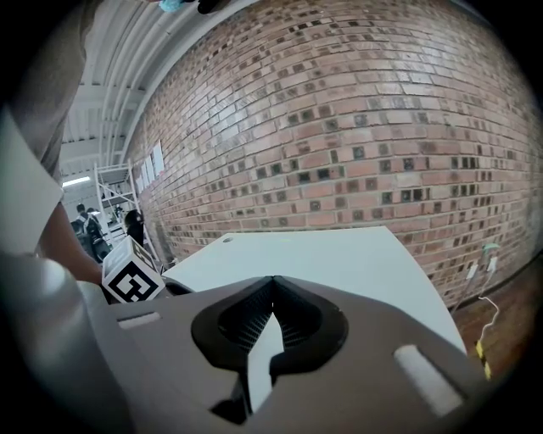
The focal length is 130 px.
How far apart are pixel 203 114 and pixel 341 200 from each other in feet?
2.883

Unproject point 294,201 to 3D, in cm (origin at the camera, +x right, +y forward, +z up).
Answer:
(8.9, 53.5, 4.8)

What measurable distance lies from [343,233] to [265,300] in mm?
447

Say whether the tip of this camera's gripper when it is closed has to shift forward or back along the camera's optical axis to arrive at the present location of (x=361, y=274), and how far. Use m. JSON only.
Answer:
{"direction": "forward", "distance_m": 0.133}

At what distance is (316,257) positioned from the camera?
0.352 meters

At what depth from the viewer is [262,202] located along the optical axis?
1.957ft

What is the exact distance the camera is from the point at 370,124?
0.336 metres

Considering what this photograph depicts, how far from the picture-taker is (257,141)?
1.713 feet

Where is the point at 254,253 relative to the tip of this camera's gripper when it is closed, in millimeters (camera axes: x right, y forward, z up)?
(-65, 341, -97)

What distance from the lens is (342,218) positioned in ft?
1.559

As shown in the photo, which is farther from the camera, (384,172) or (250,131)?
(250,131)

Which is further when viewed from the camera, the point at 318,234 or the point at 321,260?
the point at 318,234

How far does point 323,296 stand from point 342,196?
46.6 centimetres

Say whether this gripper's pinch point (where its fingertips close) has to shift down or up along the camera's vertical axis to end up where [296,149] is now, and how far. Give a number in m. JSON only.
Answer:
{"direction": "up", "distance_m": 0.303}

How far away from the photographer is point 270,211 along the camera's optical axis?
595mm

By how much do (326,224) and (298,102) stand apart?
0.512 m

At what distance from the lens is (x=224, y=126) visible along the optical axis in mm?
561

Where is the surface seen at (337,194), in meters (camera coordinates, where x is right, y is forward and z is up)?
(0.244, 0.460, 0.069)

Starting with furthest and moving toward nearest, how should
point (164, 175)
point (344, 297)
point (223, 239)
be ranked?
point (164, 175) → point (223, 239) → point (344, 297)

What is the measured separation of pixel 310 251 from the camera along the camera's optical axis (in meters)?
0.389

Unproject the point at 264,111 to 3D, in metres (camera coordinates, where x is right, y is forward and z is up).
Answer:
(-0.041, 0.468, 0.440)

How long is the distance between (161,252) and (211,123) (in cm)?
194.9

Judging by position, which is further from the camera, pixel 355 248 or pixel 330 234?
pixel 330 234

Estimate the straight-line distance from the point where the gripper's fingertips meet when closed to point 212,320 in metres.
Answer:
0.067

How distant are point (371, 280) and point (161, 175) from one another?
4.996ft

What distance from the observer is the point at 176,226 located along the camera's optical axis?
103.2cm

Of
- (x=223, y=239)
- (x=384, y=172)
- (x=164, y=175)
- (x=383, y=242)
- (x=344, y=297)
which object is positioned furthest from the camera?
(x=164, y=175)
